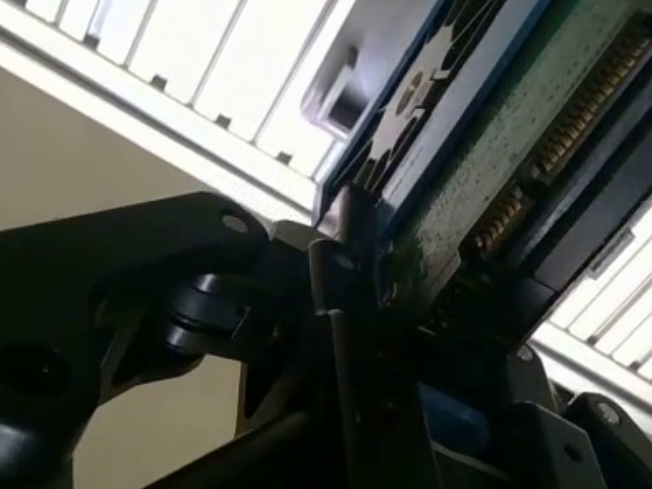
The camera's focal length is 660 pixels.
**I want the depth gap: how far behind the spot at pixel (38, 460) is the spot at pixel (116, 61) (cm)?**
31.4cm

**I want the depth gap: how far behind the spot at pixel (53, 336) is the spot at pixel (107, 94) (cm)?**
31.7cm

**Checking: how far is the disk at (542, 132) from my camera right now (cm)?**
10.3cm

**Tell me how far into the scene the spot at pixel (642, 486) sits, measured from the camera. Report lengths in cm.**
9.7cm

